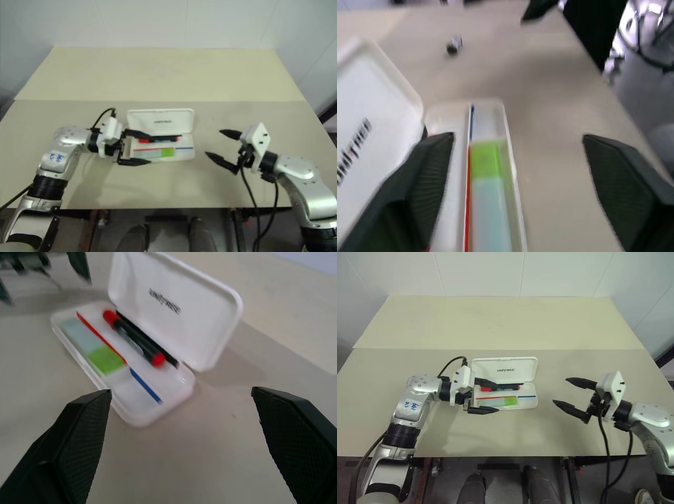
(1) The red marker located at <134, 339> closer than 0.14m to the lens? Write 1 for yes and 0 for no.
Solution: 0
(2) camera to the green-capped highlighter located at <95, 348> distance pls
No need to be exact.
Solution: Roughly 0.26m.
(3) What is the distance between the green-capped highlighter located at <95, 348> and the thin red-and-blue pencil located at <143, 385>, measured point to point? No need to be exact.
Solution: Roughly 0.08m.
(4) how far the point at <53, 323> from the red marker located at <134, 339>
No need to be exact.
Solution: Roughly 0.12m.
